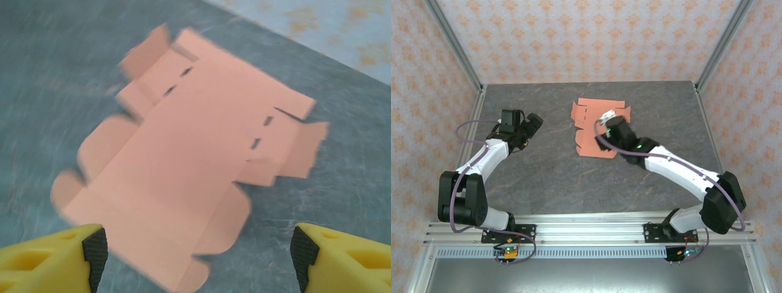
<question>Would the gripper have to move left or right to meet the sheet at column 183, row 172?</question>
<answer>Left</answer>
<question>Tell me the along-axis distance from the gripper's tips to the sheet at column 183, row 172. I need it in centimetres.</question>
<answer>About 18.6 centimeters</answer>
